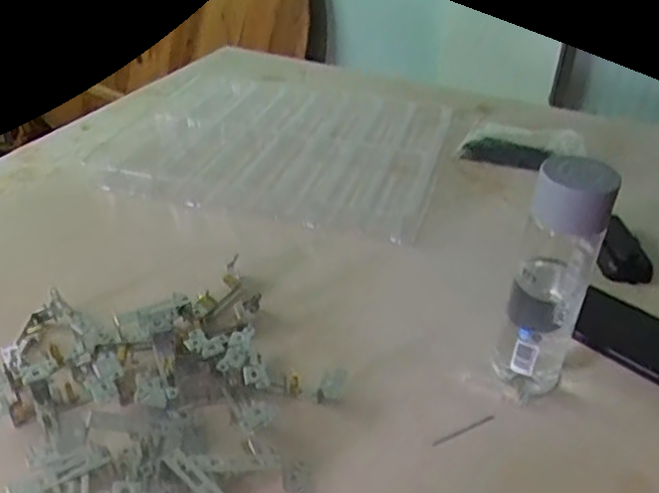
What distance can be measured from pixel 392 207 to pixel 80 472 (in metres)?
0.459

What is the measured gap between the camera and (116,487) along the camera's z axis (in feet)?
1.459

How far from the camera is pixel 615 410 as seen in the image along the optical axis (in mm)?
543

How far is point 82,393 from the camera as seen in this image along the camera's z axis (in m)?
0.535

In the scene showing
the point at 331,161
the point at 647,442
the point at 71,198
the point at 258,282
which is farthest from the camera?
the point at 331,161

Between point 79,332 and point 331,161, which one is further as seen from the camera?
point 331,161

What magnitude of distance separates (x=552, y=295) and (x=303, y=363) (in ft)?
0.721

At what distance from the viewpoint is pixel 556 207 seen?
457 mm

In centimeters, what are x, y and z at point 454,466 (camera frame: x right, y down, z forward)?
(9.6, 16.9, 49.9)

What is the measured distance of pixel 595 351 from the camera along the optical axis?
1.967 feet

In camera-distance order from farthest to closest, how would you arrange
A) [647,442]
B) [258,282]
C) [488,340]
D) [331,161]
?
[331,161], [258,282], [488,340], [647,442]

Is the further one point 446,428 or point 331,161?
point 331,161

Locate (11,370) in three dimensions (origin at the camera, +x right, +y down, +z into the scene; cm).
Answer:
(-26.0, 10.1, 53.1)

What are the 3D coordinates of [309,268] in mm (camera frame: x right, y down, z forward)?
(-21, 23, 680)

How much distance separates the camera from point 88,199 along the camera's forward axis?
0.784m

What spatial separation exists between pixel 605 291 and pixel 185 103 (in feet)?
2.166

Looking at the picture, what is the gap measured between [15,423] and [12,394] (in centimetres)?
2.6

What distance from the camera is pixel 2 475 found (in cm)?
47.5

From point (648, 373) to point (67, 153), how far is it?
74.0 cm

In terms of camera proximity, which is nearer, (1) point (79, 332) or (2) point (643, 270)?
(1) point (79, 332)

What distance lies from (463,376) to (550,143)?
0.432 metres

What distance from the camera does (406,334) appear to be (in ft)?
1.908

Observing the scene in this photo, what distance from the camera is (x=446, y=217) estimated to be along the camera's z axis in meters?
0.767
